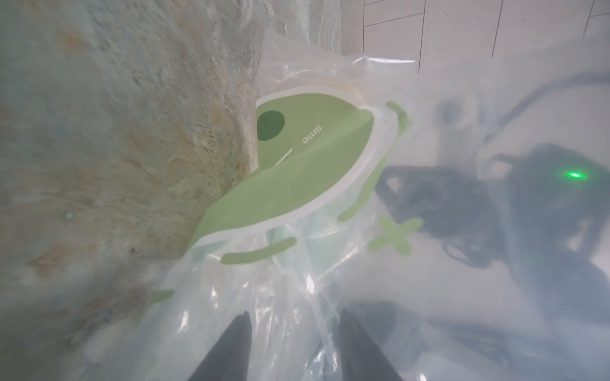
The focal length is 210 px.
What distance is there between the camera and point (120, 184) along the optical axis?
0.08m

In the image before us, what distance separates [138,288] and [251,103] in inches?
4.92

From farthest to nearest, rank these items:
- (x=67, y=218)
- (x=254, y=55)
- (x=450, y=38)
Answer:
1. (x=450, y=38)
2. (x=254, y=55)
3. (x=67, y=218)

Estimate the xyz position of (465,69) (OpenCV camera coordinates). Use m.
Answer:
(0.356, -0.254, 0.448)

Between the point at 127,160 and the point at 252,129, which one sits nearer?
the point at 127,160

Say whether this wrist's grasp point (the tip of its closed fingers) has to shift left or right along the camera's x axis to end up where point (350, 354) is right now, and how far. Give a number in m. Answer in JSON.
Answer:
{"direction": "right", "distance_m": 0.018}

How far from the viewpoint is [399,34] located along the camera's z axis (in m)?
0.47

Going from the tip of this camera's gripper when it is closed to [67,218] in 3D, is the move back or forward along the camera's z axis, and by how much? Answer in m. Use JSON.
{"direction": "back", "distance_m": 0.030}

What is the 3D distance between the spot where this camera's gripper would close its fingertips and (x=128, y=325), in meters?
0.07

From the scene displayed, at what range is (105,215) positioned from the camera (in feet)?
0.24

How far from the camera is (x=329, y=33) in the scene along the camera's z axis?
35.7cm

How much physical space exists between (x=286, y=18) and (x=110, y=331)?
0.25 metres

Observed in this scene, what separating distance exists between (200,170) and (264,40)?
12.0 centimetres

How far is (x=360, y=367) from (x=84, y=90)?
0.389ft

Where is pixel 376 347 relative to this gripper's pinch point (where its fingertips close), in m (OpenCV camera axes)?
(0.026, -0.004, -0.025)

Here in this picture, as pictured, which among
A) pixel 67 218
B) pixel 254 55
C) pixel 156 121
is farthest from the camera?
pixel 254 55

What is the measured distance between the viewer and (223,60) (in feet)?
0.42

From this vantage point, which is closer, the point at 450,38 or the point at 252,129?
the point at 252,129

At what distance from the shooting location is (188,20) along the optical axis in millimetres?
103

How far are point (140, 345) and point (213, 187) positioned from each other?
7.4 centimetres

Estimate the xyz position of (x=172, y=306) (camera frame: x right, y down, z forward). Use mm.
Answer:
(-56, 46, 96)

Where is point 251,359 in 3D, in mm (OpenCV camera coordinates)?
(-23, 77, 109)

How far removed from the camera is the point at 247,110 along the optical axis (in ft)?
0.50

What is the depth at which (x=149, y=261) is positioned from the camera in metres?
0.09

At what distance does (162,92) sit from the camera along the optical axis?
0.304 feet

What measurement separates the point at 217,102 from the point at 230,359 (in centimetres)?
11.8

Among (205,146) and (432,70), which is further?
(432,70)
